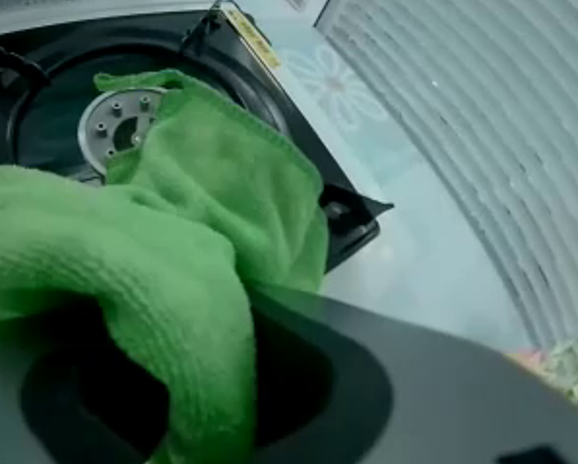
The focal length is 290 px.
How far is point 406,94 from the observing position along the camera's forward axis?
37.1 cm

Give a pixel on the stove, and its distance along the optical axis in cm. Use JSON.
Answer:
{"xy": [14, 76], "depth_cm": 10.0}

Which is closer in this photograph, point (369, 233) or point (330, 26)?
point (369, 233)

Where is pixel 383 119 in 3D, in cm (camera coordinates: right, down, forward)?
(12.8, -13.9, 36.9)

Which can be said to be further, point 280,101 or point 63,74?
point 280,101

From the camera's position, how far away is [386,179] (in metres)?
0.331

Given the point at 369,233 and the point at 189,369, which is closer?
the point at 189,369

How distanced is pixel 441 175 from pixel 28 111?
1.424 ft

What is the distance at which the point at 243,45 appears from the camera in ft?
0.625

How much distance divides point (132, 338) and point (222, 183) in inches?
2.39

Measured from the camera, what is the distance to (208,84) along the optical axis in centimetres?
16.0

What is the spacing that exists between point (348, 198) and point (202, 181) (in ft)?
0.287

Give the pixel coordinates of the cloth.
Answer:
(152, 241)

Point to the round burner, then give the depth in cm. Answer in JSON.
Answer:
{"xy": [105, 125], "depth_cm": 12.7}

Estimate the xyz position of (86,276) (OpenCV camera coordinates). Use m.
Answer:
(-0.055, 0.016, 0.073)

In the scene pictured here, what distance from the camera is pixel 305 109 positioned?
19.3 cm

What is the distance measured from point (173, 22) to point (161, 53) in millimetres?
44

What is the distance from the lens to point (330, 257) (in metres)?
0.162

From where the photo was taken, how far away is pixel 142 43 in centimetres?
14.6

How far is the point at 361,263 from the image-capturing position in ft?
0.913
